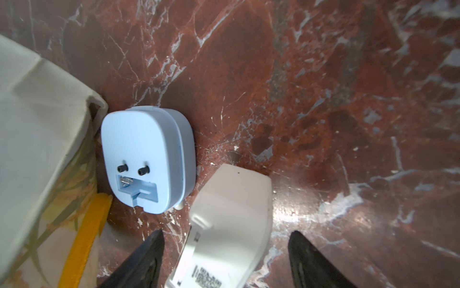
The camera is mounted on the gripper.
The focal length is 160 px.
> What movement along the gripper's own three axes takes its tips to the blue alarm clock at 146,159? Report lengths in metres.
left 0.067 m, then up 0.016 m, then forward 0.054 m
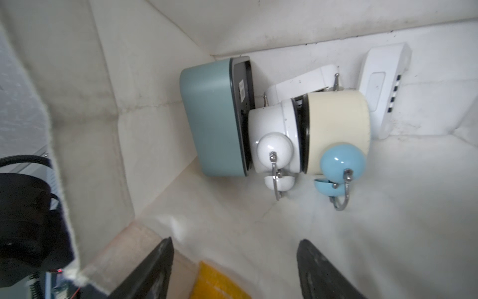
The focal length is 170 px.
> What movement along the gripper's own three axes takes its tips to the cream round twin-bell alarm clock at 336,121? Report lengths in metres.
right 0.090 m, then up 0.043 m, then forward 0.080 m
